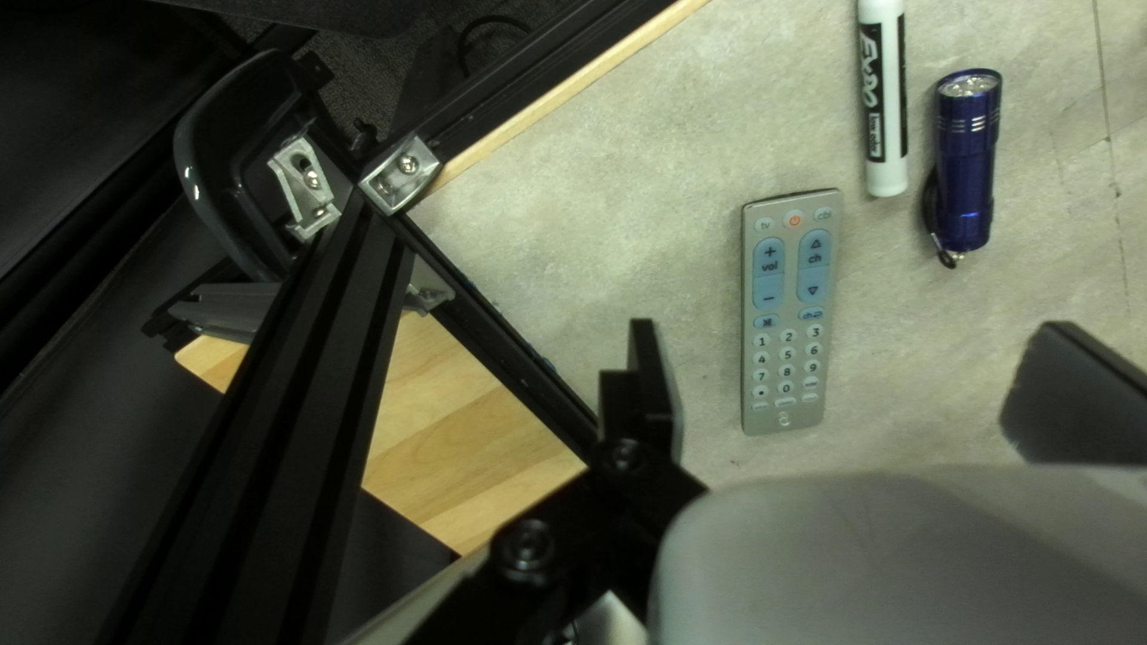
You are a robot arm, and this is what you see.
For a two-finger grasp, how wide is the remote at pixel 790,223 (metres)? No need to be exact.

0.05m

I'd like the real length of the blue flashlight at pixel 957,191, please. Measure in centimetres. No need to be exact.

10cm

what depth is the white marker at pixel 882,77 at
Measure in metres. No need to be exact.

0.27m

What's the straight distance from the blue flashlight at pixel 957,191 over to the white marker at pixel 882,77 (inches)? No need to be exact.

3in

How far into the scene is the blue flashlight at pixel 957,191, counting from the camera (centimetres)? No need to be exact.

31cm

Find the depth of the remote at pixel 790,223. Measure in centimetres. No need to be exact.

31cm

